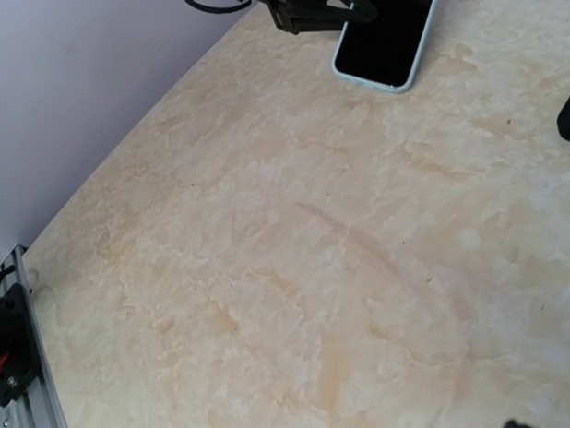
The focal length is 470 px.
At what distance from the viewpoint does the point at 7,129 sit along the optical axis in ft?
2.09

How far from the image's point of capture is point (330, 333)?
31.0 centimetres

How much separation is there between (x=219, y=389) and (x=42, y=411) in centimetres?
23.1

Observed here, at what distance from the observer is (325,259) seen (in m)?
0.35

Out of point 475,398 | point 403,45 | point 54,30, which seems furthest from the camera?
point 54,30

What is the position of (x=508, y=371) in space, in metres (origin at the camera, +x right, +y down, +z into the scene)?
(0.121, 0.085, 0.233)

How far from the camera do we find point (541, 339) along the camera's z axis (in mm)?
233

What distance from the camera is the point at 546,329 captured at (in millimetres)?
234

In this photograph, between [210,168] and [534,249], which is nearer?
[534,249]

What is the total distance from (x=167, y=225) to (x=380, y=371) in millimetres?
296

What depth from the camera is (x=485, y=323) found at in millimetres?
256

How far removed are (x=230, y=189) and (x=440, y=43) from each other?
9.88 inches

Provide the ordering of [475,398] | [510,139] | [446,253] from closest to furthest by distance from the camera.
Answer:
[475,398] → [446,253] → [510,139]

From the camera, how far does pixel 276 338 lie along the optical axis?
33.1 centimetres

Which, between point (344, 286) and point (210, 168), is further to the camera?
point (210, 168)

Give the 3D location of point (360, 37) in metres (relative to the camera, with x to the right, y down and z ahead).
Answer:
(0.070, -0.164, 0.419)

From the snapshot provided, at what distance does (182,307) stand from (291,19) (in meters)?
0.29

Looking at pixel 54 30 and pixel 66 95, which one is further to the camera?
pixel 66 95

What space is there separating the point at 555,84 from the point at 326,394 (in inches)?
11.10

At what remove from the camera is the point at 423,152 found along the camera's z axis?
35.9cm

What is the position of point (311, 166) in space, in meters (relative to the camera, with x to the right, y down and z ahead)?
(0.024, -0.043, 0.422)

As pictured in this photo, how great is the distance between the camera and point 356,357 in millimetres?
289
